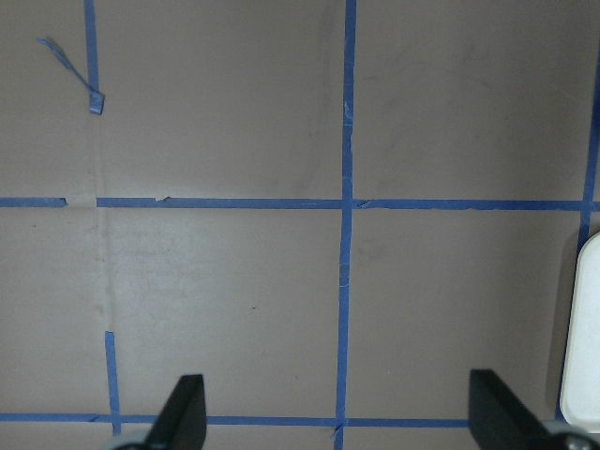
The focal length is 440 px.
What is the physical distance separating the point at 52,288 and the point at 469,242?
0.43 m

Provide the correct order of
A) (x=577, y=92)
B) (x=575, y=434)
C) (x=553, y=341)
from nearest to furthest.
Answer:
(x=575, y=434), (x=577, y=92), (x=553, y=341)

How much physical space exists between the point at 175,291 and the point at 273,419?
0.582 feet

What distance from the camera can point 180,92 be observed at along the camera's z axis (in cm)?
41.7

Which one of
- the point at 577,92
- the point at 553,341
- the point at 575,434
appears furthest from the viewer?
the point at 553,341

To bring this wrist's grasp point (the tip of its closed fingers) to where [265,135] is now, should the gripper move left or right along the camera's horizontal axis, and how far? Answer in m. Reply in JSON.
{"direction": "left", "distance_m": 0.047}

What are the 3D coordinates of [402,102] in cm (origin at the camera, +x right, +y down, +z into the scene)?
(9.6, -11.7, 41.7)

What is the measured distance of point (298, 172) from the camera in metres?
0.43

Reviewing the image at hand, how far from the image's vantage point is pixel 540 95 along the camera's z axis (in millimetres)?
414

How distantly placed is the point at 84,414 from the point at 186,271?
0.669ft

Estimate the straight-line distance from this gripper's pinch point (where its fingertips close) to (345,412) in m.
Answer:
0.35

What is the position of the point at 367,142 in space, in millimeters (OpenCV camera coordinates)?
(64, -80, 424)

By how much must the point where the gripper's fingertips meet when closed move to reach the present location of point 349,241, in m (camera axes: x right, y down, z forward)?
(0.036, -0.041, 0.282)

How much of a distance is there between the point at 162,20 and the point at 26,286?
303 mm

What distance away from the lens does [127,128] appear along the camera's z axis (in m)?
0.42

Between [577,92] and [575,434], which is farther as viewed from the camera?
[577,92]

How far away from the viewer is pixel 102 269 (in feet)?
1.47

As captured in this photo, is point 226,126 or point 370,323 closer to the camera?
point 226,126

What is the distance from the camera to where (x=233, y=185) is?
0.43 metres

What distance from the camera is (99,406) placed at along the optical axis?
0.48 m

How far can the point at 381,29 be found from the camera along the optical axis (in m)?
0.41

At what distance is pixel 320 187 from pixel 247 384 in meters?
0.23

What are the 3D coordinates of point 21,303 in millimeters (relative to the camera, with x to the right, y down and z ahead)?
(-295, 82, 456)

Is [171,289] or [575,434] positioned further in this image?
[171,289]

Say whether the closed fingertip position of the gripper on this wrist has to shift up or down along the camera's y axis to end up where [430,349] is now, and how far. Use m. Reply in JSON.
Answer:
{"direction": "down", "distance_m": 0.074}

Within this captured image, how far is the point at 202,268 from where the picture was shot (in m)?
0.45

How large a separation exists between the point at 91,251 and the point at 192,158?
143mm
